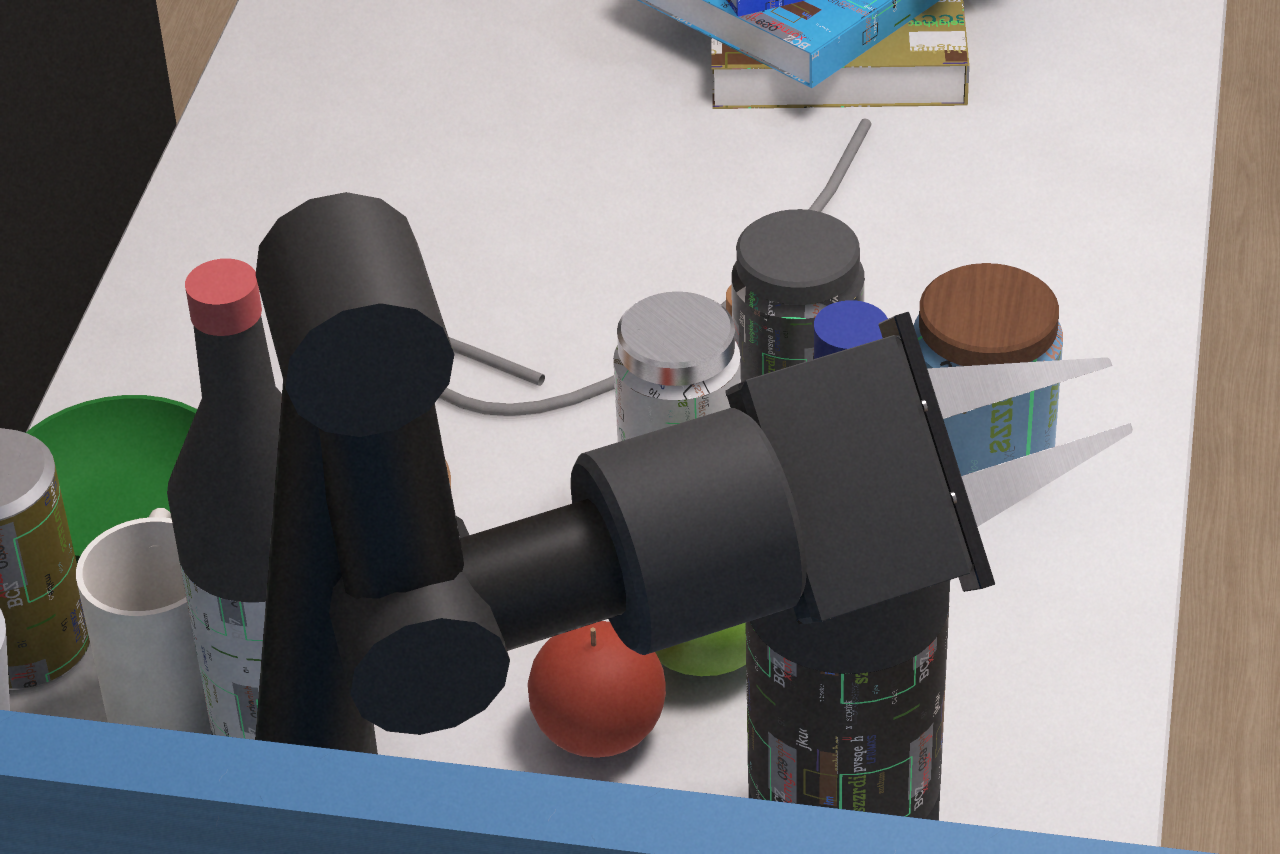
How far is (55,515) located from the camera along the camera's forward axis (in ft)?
4.831

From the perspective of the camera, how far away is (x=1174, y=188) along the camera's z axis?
179.0cm

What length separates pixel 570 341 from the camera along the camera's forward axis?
1.707 metres

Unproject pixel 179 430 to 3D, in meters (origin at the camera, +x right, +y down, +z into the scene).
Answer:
(-0.244, 0.002, 1.633)

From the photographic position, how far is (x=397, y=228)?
100.3 cm

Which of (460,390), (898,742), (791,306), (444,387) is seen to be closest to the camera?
(444,387)

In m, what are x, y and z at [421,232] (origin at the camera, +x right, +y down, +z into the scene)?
(-0.126, -0.112, 1.783)

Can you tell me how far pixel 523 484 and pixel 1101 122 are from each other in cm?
45.3

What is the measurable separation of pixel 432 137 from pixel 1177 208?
0.443 meters

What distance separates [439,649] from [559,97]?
0.896 meters

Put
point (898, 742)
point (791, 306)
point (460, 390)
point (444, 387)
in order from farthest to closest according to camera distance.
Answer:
point (460, 390), point (791, 306), point (898, 742), point (444, 387)

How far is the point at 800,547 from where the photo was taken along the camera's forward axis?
105.1 centimetres

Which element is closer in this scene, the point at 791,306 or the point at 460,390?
the point at 791,306

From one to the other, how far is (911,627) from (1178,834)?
1.273 m

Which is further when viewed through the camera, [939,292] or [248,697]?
[939,292]

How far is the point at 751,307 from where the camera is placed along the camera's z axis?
153.8cm

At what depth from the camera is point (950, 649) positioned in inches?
59.98

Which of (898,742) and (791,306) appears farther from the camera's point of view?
(791,306)

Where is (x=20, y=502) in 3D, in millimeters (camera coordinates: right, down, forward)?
(-291, 35, 1448)

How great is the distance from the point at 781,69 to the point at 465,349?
285mm

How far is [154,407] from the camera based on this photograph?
1636 millimetres

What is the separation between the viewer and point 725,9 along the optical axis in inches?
72.56

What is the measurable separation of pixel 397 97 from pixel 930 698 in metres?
0.688
